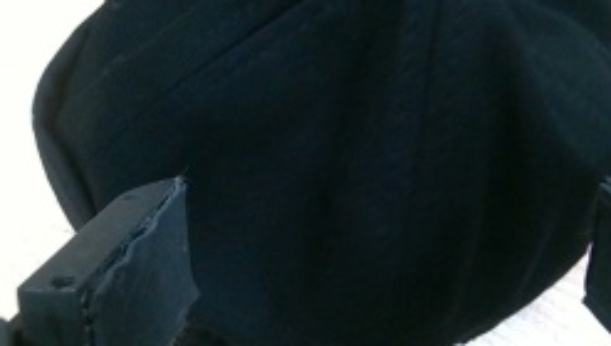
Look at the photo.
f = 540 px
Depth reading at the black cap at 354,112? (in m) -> Approximately 0.119 m
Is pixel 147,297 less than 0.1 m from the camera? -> Yep
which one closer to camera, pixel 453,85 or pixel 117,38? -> Pixel 453,85
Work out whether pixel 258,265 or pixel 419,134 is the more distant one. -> Pixel 258,265
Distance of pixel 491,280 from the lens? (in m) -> Approximately 0.132 m
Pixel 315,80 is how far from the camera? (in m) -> Approximately 0.121 m
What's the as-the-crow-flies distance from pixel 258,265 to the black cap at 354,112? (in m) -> Approximately 0.048 m
